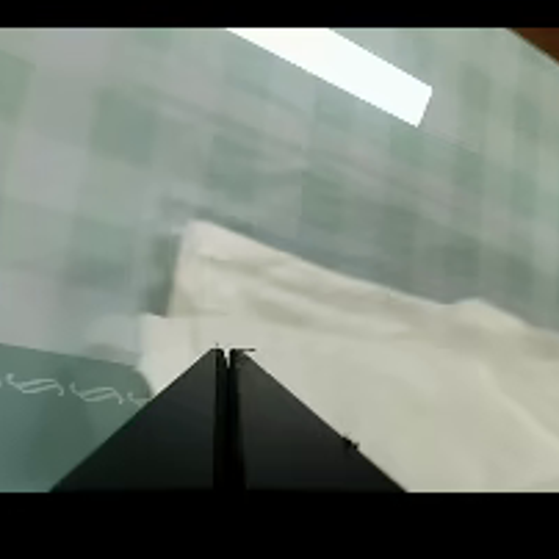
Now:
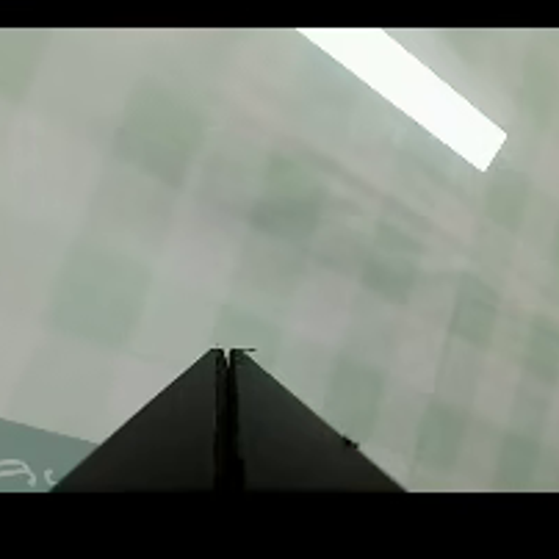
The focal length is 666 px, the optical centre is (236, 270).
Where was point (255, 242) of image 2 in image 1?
[98, 161]
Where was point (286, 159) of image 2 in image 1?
[115, 87]
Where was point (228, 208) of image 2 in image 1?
[67, 135]
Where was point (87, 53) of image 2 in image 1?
out of view
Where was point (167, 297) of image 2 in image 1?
[22, 214]
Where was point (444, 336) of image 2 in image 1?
[296, 226]
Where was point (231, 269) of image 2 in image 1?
[79, 186]
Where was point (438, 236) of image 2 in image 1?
[275, 141]
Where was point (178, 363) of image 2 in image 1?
[43, 270]
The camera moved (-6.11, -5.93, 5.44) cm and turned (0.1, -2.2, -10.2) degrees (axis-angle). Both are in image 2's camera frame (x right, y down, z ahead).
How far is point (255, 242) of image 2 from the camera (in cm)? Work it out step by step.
In image 1: (98, 161)
Lens distortion: small
Without the rotation = (98, 161) rotated by (-0.1, 2.2, 10.2) degrees = (146, 143)
Shift in x = 146 - 255 = -109 px
Pixels from centre = 146 - 236 = -90 px
Depth = (focal length · move right - pixels from centre · move ahead) / shift = (666 · (-6.11) - (-90) · 5.44) / (-109) = (-4069.26 - (-489.6)) / (-109) = -3579.66 / (-109) = 32.8 cm
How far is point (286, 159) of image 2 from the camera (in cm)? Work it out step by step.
In image 1: (115, 87)
Lens distortion: small
Without the rotation = (115, 87) rotated by (-0.1, 2.2, 10.2) degrees = (175, 73)
Shift in x = 175 - 286 = -111 px
Pixels from centre = 175 - 236 = -61 px
Depth = (focal length · move right - pixels from centre · move ahead) / shift = (666 · (-6.11) - (-61) · 5.44) / (-111) = (-4069.26 - (-331.84)) / (-111) = -3737.42 / (-111) = 33.7 cm
